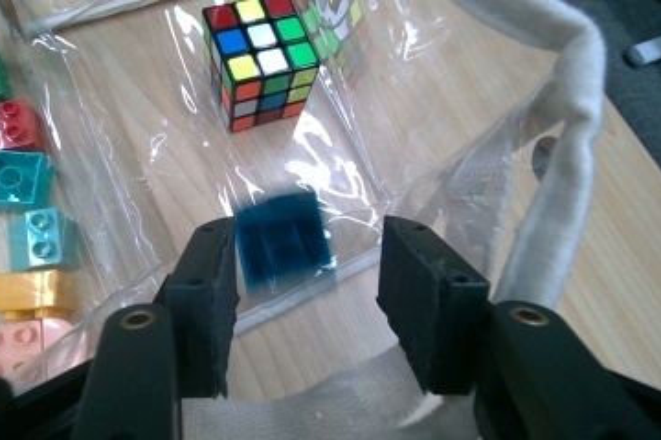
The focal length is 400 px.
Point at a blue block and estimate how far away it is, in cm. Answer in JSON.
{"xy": [15, 173], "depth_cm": 23.0}
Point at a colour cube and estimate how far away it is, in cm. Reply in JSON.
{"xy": [259, 52], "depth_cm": 23.0}
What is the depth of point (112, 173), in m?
0.257
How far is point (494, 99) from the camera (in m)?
0.322
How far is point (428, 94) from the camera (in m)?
0.313
